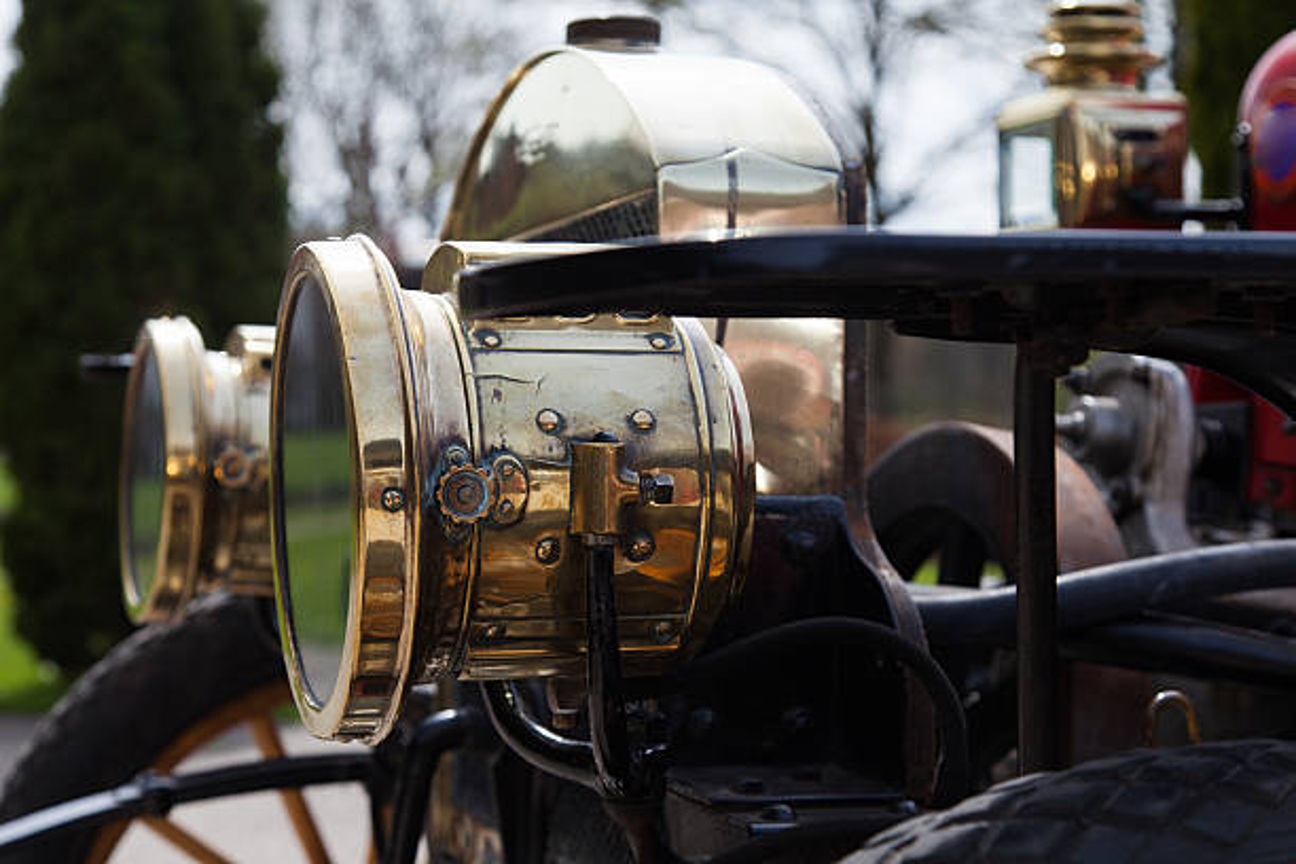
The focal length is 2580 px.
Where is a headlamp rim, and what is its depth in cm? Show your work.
Position in the image: (373, 477)
Opposite edges: (352, 240), (361, 740)
Size in the image = √((361 - 352)² + (740 - 240)²) = 500 px
Actual size ≈ 22.9 cm
Depth = focal length × actual size / size in the image = 2580 × 22.9 / 500 = 118.2 cm
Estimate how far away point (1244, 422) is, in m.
1.910
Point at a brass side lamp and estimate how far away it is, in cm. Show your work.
Position in the image: (488, 483)
Opposite edges: (272, 496), (750, 475)
Size in the image = √((750 - 272)² + (496 - 475)²) = 478 px
Actual size ≈ 22.3 cm
Depth = focal length × actual size / size in the image = 2580 × 22.3 / 478 = 120.4 cm
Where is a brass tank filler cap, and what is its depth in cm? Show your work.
Position in the image: (615, 32)
Opposite edges: (568, 32), (659, 32)
Size in the image = 659 - 568 = 91 px
Actual size ≈ 5.5 cm
Depth = focal length × actual size / size in the image = 2580 × 5.5 / 91 = 155.9 cm
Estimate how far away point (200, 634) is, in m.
2.008
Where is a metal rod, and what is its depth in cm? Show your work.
Position in the image: (1034, 562)
Opposite edges: (1034, 346), (1038, 769)
Size in the image = √((1038 - 1034)² + (769 - 346)²) = 423 px
Actual size ≈ 18.7 cm
Depth = focal length × actual size / size in the image = 2580 × 18.7 / 423 = 114.1 cm
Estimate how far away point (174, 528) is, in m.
1.685
